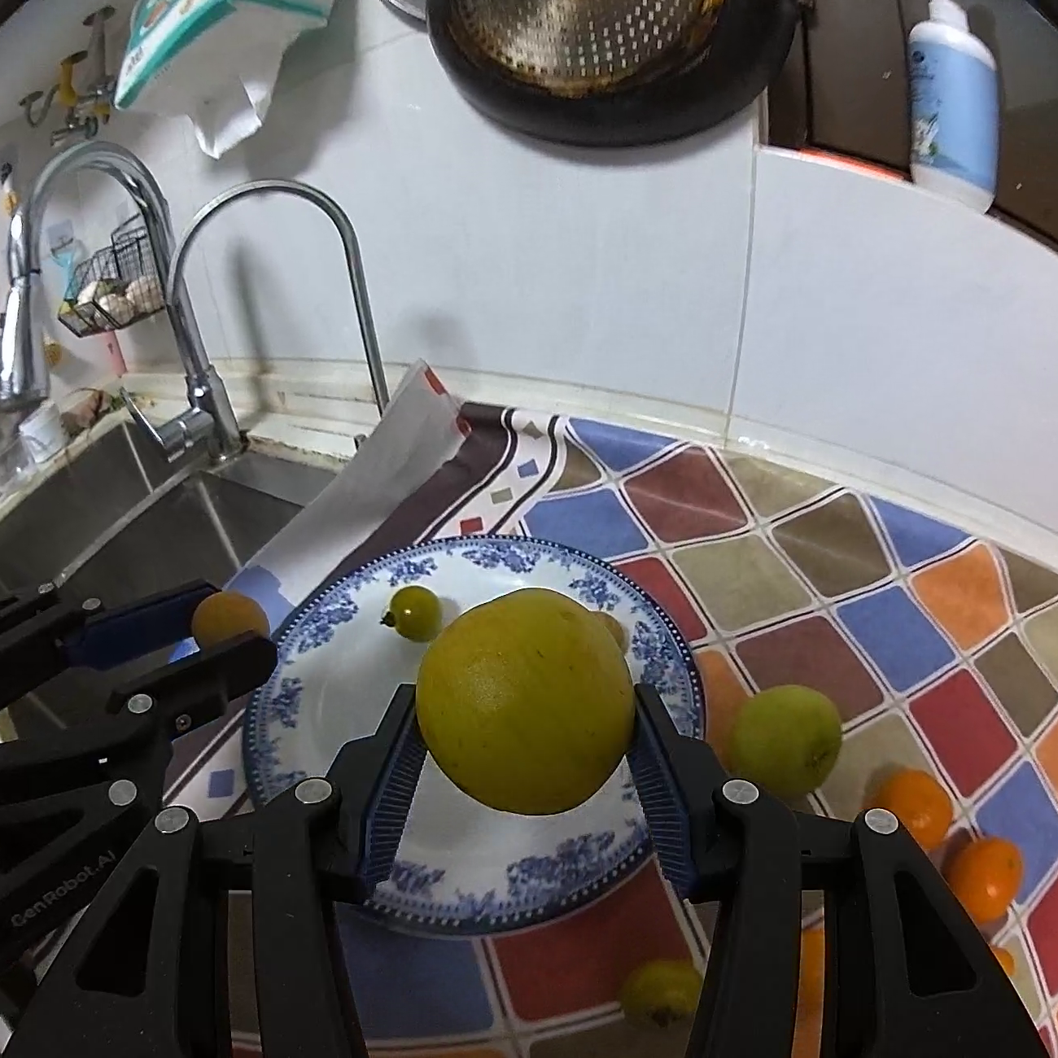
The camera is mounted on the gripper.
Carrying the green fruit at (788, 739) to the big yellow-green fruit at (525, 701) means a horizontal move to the left in the frame.
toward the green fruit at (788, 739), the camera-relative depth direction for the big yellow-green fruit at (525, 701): farther
